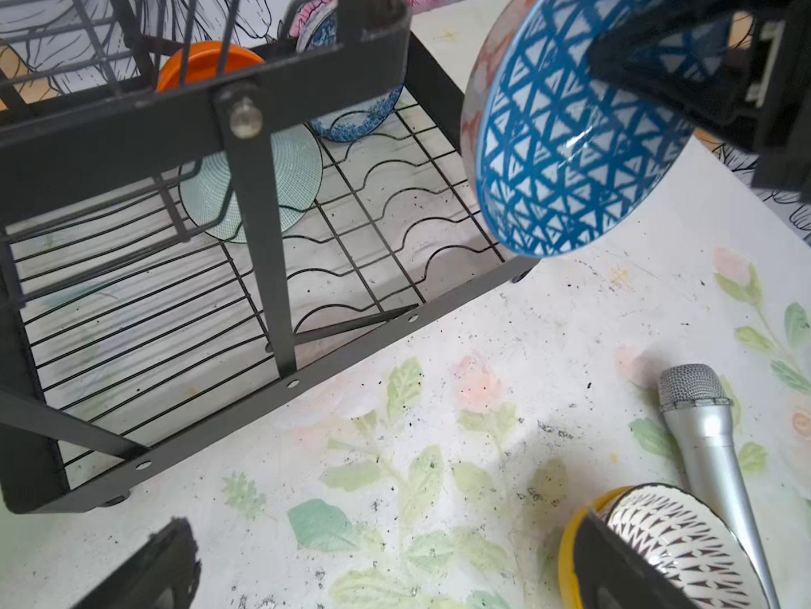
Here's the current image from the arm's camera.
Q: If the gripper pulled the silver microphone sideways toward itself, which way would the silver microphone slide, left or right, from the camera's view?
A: left
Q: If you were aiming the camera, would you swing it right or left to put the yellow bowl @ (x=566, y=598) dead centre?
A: right
